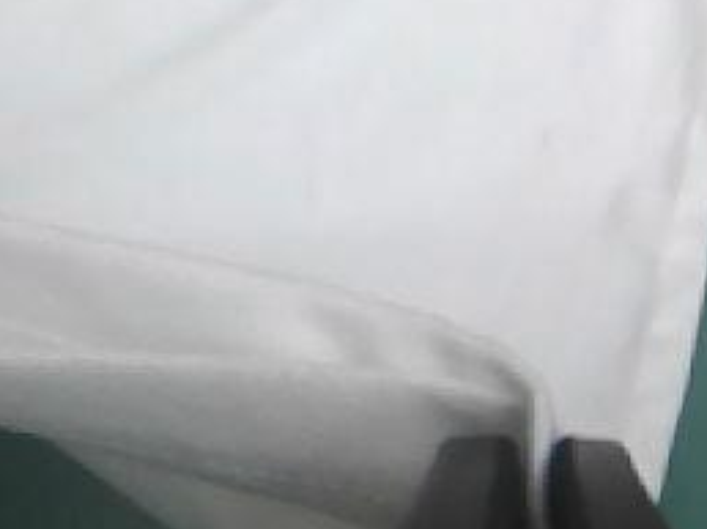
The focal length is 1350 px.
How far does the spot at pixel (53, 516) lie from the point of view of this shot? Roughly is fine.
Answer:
29 centimetres
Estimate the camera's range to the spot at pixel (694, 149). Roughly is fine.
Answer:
29 centimetres
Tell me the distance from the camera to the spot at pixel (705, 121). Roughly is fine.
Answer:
29 centimetres
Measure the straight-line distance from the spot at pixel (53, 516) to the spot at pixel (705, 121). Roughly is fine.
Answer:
16 centimetres
